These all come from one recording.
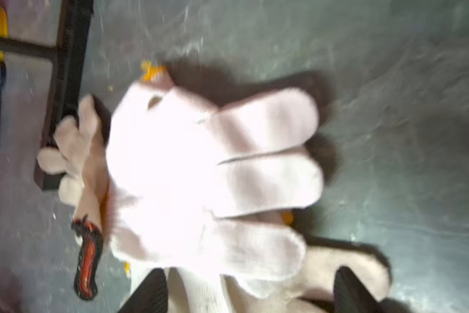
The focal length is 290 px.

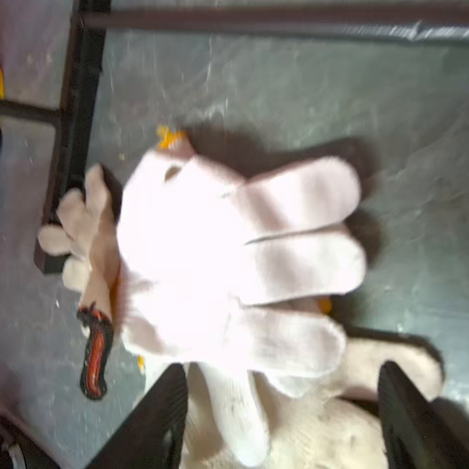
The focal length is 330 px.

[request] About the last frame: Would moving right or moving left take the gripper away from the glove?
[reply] right
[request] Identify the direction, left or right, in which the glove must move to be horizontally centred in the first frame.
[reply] right
